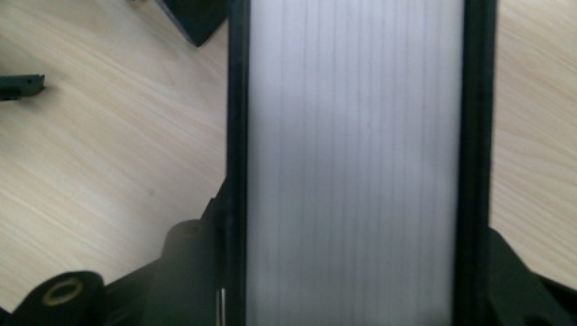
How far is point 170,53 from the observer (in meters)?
0.249

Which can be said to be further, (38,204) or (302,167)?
(38,204)

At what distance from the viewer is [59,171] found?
0.821 ft

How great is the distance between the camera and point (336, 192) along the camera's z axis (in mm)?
60

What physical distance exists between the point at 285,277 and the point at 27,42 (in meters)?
0.314

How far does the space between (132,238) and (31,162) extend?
107 millimetres

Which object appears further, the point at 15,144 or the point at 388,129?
the point at 15,144

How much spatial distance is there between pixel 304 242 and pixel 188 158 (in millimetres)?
210

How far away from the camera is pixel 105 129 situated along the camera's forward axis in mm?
250

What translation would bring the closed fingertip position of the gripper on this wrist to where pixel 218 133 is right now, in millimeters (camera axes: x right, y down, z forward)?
(-68, -31, 138)

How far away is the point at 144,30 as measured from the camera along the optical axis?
24.8 centimetres

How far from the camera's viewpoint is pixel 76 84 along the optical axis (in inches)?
9.82

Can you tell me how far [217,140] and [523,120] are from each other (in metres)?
0.263

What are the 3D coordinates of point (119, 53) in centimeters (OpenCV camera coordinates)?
(-14.3, -9.3, 24.9)

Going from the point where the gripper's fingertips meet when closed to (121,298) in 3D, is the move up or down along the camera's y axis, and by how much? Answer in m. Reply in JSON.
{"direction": "down", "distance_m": 0.022}

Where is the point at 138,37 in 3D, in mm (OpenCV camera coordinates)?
(-127, -106, 248)

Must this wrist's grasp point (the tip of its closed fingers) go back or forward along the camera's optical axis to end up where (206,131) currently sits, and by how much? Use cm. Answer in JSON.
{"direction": "forward", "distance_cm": 13.8}

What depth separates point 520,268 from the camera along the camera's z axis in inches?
2.48

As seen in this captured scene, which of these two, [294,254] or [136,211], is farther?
[136,211]

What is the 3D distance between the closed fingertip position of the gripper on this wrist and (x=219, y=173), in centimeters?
15.3

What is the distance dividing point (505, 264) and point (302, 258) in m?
0.045

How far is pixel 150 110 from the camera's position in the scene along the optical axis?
25.0cm

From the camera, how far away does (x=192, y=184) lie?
0.823 feet

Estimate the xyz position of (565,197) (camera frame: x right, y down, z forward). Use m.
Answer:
(0.239, 0.030, 0.253)

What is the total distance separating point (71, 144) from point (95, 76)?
0.062m
